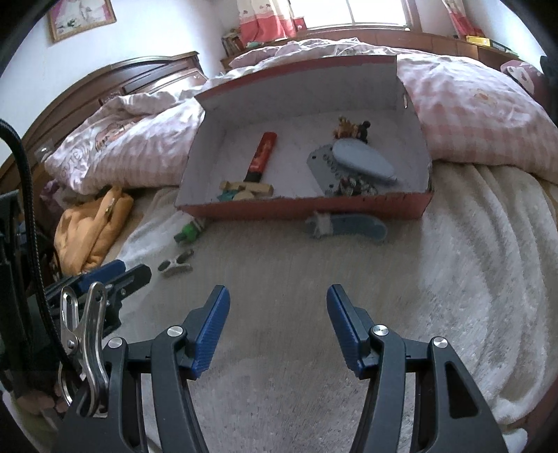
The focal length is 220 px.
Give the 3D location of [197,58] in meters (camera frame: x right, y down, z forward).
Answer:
(-0.759, -1.645, 1.380)

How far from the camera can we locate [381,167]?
19.5 cm

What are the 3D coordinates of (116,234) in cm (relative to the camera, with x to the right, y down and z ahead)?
(-34.2, 0.0, 35.7)

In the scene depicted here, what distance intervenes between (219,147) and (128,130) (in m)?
0.467

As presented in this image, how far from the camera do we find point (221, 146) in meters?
0.313

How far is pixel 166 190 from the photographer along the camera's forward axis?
36.6cm

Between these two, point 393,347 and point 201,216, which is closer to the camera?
point 393,347

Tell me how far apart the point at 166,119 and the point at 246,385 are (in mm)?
538

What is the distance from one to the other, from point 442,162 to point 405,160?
0.072m

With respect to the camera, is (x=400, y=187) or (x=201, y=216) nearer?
(x=400, y=187)

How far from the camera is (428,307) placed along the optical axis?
0.126 meters

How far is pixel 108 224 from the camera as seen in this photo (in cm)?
34.9

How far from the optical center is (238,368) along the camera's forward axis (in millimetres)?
139

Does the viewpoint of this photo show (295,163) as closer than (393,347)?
No

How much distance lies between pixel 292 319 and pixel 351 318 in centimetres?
8.2

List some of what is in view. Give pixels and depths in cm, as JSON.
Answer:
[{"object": "dark wooden headboard", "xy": [139, 77], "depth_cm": 94.0}, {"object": "red cardboard box", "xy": [307, 209], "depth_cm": 19.8}, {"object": "grey plate", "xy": [324, 167], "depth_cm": 22.9}, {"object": "green toy", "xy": [190, 232], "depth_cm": 24.5}, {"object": "metal clip", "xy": [175, 264], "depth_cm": 22.2}]

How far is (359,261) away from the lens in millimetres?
173

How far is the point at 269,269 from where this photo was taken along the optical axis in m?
0.195
